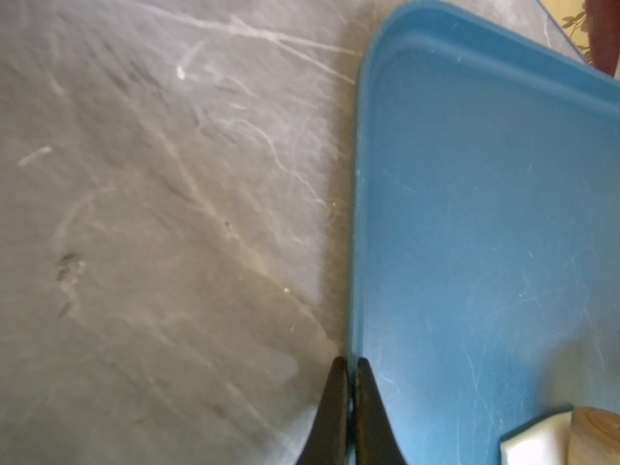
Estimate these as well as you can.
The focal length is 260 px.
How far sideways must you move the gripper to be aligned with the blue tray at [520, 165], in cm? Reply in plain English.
The horizontal offset in the image from the tool tip to the blue tray at [520, 165] is 8.8 cm right.

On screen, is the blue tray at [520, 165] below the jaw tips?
No.

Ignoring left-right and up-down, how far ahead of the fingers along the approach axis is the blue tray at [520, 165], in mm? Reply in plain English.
Measured along the approach axis, the fingertips are short of the blue tray at [520, 165] by 67 mm.

